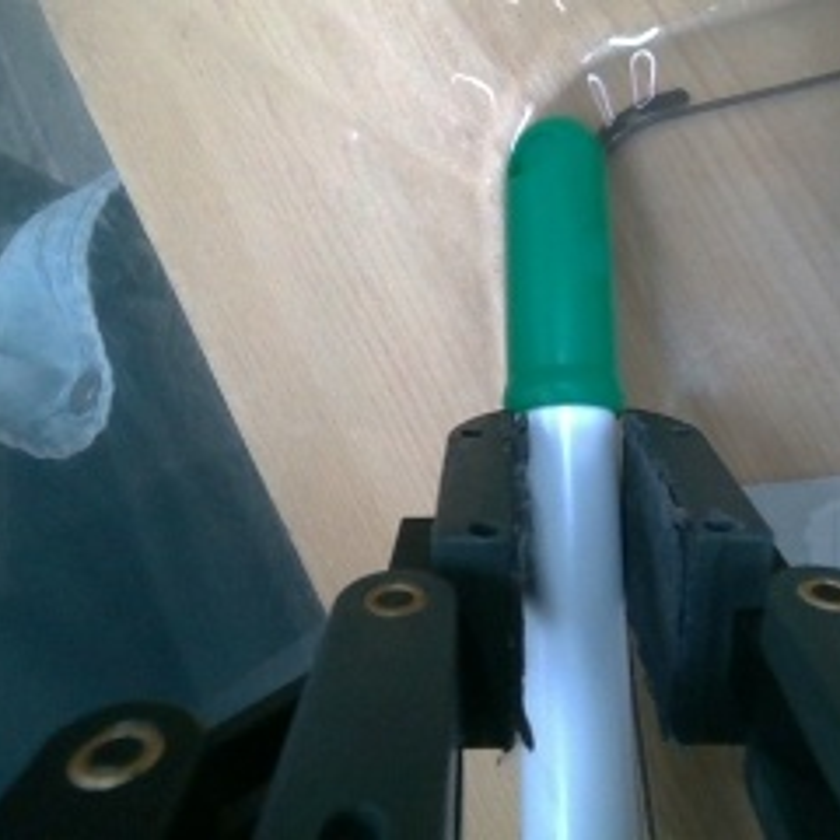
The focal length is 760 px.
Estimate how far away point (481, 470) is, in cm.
8.7
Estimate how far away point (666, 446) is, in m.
0.089
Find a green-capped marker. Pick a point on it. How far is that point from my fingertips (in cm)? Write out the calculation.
Where the fingertips would meet: at (566, 464), depth ≈ 11.2 cm
Green-capped marker: at (561, 292), depth ≈ 9.8 cm
Forward = object depth - fingertip depth = 9.8 - 11.2 = -1.4 cm
Right of the fingertips ≈ -0.2 cm
Down from the fingertips ≈ -2.3 cm
Total distance = sqrt(forward^2 + right^2 + down^2) = sqrt((-1.4)^2 + (-0.2)^2 + (-2.3)^2) = 2.7 cm
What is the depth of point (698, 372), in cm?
12.5
